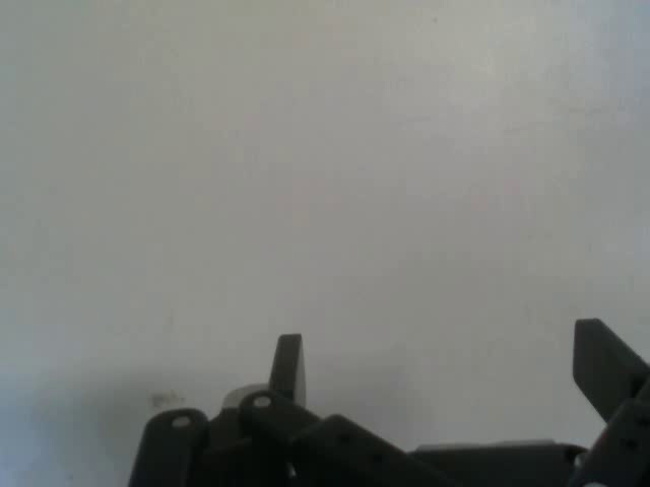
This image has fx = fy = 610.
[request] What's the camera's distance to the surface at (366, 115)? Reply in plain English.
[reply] The camera depth at the surface at (366, 115) is 33.0 centimetres.
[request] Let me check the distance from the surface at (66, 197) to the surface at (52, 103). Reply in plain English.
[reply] The direct distance between the surface at (66, 197) and the surface at (52, 103) works out to 4.9 centimetres.
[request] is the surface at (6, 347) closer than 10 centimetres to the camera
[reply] No
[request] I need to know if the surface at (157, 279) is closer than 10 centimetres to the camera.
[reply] No
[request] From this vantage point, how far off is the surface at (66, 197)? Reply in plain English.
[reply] Measured from the camera, the surface at (66, 197) is 32.8 centimetres away.
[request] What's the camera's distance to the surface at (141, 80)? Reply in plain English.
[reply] The estimated depth of the surface at (141, 80) from the camera is 32.5 centimetres.
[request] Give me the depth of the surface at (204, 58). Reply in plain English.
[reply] The distance from the camera to the surface at (204, 58) comes out to 32.5 centimetres.
